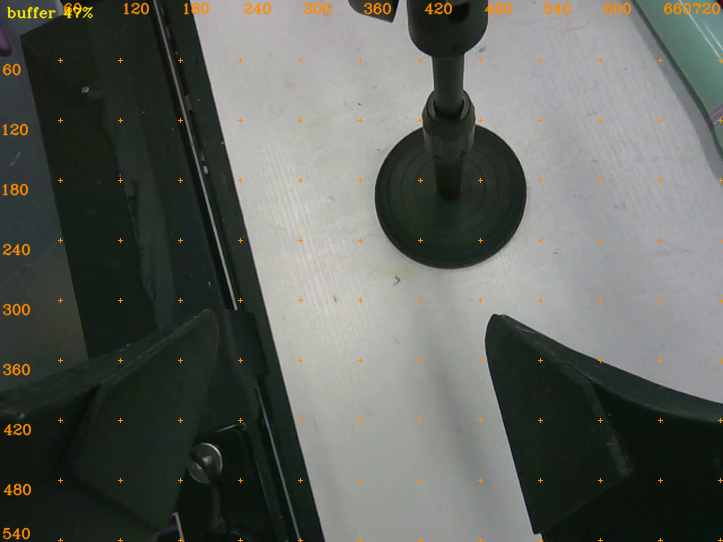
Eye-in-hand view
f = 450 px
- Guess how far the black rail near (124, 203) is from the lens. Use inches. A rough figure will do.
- about 15 inches
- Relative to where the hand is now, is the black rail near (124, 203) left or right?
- left
